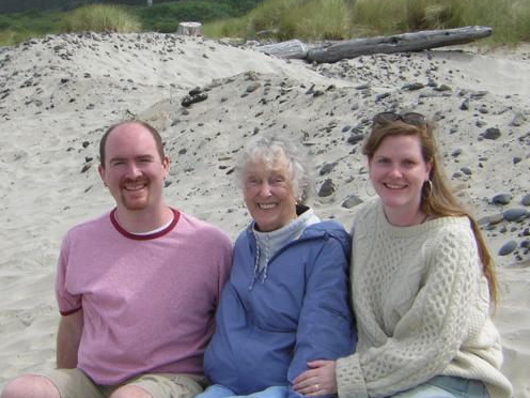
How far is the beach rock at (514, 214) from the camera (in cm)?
690.0
